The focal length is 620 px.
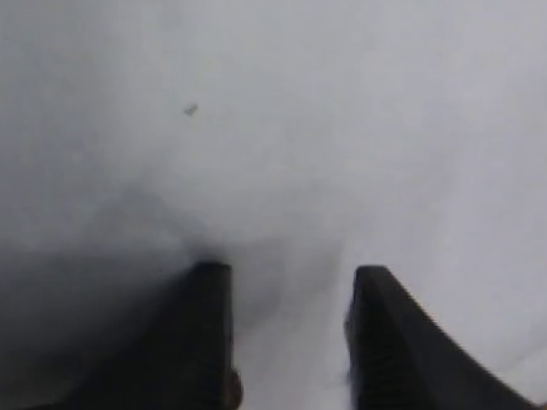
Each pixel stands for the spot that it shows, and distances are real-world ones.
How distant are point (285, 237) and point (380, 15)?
0.155 ft

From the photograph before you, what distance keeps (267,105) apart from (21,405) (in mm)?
66

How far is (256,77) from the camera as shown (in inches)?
3.97

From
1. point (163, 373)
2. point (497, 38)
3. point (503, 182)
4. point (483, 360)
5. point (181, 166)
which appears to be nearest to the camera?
point (163, 373)

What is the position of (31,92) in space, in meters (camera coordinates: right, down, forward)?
(-0.032, -0.015, 0.083)

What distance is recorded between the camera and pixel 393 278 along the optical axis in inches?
4.39

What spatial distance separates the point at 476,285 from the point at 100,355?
0.11 meters

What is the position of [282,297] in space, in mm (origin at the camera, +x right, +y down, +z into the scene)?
(2, 20, 135)

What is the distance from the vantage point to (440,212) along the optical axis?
0.500ft

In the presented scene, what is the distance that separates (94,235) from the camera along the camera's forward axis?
100 mm

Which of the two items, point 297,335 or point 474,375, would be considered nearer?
point 474,375

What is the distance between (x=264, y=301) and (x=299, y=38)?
0.06m

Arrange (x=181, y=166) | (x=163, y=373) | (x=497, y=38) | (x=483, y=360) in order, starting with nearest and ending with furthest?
(x=163, y=373)
(x=181, y=166)
(x=497, y=38)
(x=483, y=360)

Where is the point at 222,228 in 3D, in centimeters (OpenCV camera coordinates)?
(-0.9, 0.4, 11.5)

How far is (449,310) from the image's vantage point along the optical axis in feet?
0.59

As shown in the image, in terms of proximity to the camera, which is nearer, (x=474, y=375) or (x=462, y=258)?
(x=474, y=375)

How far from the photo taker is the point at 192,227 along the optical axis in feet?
0.36

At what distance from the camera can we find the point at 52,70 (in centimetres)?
8.2

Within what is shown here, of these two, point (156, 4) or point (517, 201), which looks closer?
point (156, 4)

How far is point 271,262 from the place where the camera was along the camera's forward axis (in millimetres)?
127

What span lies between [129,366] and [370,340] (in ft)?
0.13

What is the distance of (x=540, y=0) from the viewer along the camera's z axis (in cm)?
13.1

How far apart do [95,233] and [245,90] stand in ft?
0.11
